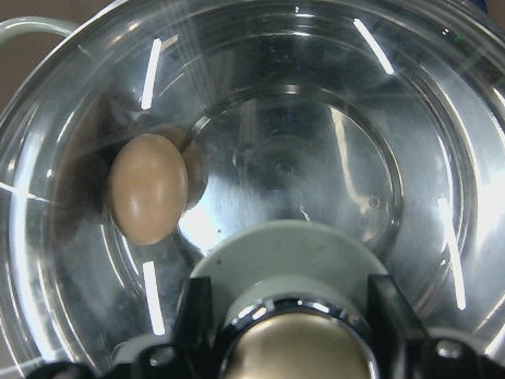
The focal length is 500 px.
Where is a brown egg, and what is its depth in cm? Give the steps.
Position in the image: (147, 180)
Opposite edges: (147, 134), (147, 244)
Apparent size = 244 - 134 = 110 px
True size ~ 5.9 cm
Distance from the camera = focal length * true size / apparent size = 500 * 5.9 / 110 = 26.8 cm
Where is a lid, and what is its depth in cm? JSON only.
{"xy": [327, 87], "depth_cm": 27.7}
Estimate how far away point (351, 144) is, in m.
0.29
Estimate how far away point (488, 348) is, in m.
0.22
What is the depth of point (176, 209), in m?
0.27
